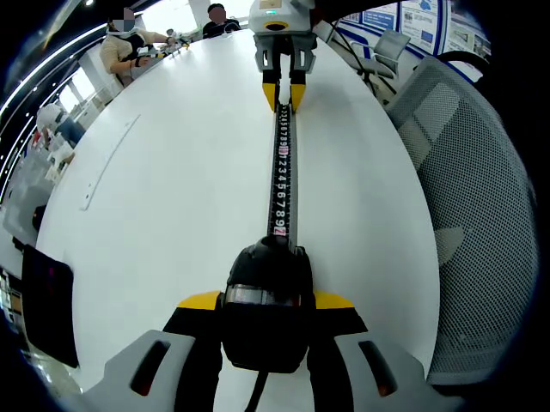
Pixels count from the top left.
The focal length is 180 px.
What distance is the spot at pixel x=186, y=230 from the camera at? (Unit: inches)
7.5 inches
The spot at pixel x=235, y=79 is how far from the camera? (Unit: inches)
14.2 inches
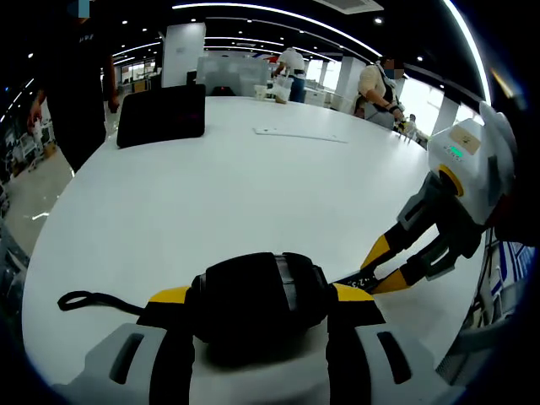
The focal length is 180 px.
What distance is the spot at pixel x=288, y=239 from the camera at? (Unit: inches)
8.3 inches
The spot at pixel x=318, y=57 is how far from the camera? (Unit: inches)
187.7 inches
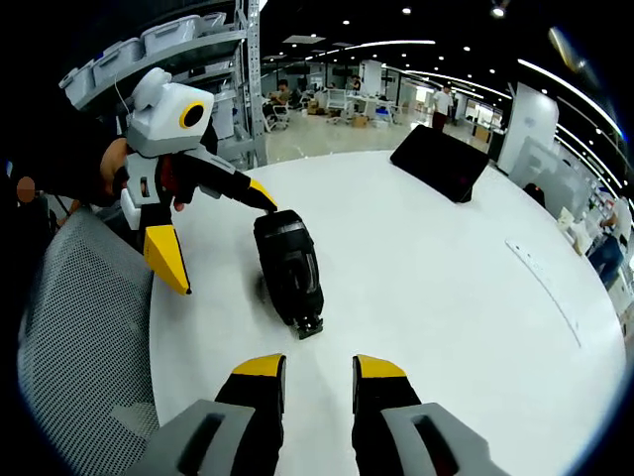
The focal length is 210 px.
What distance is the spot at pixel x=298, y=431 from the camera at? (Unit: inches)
4.9 inches
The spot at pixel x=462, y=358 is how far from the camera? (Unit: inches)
6.3 inches
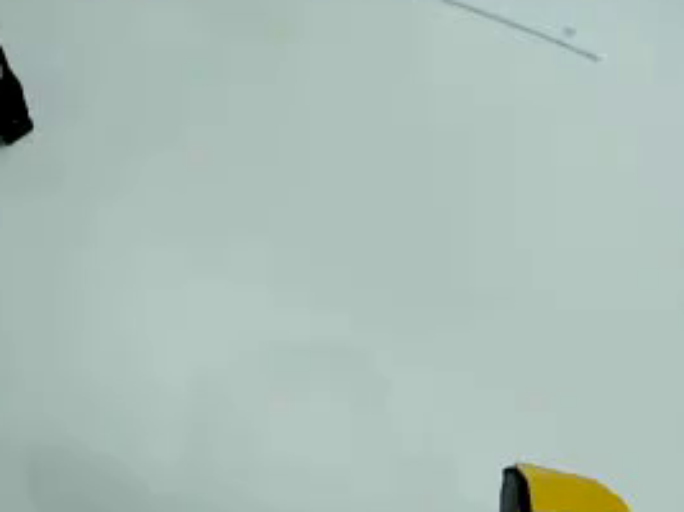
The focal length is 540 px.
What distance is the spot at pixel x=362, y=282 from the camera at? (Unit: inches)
10.4 inches
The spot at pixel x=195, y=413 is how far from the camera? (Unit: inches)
8.4 inches
